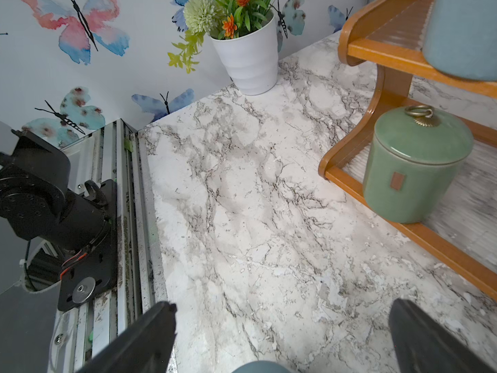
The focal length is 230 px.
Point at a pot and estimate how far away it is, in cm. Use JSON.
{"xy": [249, 53], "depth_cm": 41.0}
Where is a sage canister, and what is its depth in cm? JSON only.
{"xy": [422, 144], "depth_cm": 18.8}
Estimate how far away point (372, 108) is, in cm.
30.7
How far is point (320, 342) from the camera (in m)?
0.219
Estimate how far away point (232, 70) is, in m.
0.443
